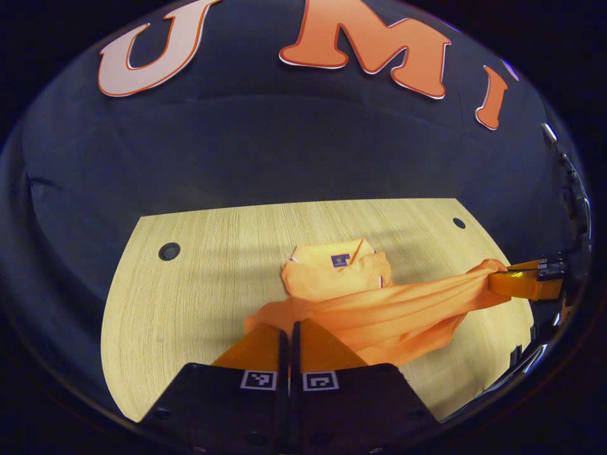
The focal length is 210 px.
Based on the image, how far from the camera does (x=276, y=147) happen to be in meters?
0.353

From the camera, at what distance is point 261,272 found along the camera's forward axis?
1.348ft

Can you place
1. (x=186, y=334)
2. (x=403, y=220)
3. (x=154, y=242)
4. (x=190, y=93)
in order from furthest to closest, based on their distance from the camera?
(x=403, y=220) → (x=154, y=242) → (x=186, y=334) → (x=190, y=93)

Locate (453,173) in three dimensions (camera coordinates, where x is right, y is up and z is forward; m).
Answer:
(0.443, 0.181, 0.452)

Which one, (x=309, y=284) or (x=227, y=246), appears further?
(x=227, y=246)

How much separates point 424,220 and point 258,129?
20.67 inches

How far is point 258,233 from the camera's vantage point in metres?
0.484

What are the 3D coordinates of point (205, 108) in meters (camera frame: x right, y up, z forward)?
(-0.164, 0.237, 0.261)

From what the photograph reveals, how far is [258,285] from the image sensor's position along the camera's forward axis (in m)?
0.387

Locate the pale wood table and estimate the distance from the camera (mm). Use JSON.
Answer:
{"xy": [188, 297], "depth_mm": 342}

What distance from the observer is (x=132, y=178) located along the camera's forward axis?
31.9cm

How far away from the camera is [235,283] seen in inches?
15.18

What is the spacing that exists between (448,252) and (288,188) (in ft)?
1.479

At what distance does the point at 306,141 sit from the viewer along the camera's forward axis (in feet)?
1.160

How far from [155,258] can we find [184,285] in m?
0.134

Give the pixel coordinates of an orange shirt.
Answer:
(327, 278)

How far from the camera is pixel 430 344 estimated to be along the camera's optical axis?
208 mm

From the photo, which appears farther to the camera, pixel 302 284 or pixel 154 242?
pixel 154 242

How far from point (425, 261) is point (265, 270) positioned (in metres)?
0.384
